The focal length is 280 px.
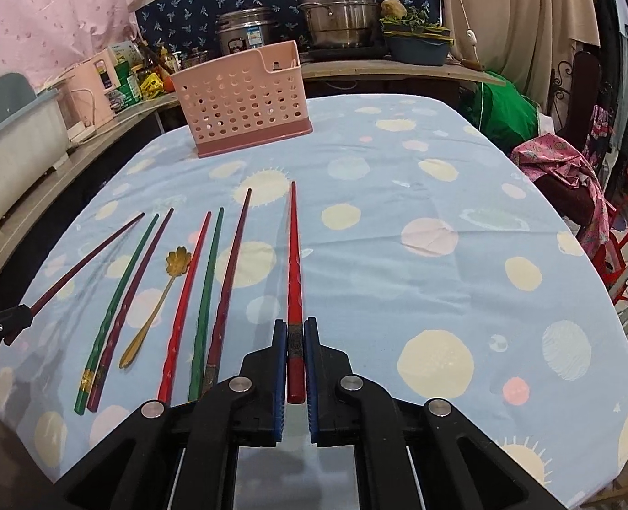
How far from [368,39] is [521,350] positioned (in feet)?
3.446

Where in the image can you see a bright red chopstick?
[293, 249]

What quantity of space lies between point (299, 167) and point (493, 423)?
311mm

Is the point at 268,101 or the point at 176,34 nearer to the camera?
the point at 268,101

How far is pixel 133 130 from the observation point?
64.8cm

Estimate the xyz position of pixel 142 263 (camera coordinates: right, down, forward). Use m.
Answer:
(-0.170, 0.008, 0.247)

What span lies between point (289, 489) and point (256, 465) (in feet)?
0.074

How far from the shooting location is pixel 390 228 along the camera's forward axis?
0.232m

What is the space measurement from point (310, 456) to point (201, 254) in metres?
0.192

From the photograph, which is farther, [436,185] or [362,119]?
[362,119]

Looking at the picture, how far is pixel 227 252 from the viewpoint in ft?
0.788

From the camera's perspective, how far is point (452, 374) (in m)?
0.142

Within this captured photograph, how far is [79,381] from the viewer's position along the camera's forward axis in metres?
0.157

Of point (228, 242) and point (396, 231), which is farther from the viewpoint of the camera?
point (228, 242)

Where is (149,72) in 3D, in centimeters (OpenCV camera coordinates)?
(-69.0, -79.5, 87.9)

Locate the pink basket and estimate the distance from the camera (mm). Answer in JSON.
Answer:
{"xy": [244, 98], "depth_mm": 350}

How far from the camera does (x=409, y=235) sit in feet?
0.733

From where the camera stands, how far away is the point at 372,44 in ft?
2.623

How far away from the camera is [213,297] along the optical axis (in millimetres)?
207
